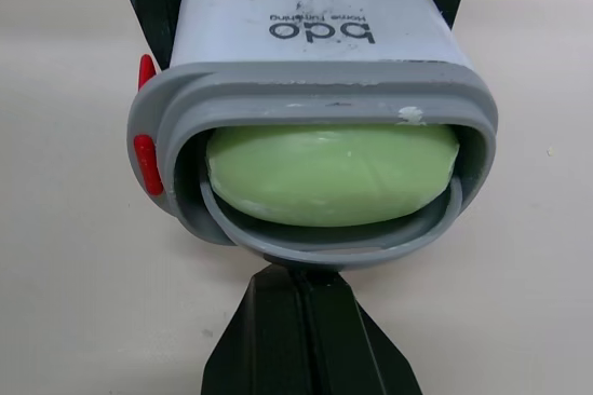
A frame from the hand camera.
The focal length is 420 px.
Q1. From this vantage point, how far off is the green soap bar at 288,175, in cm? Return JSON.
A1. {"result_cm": 7.2}

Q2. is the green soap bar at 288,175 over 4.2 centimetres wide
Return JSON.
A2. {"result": false}

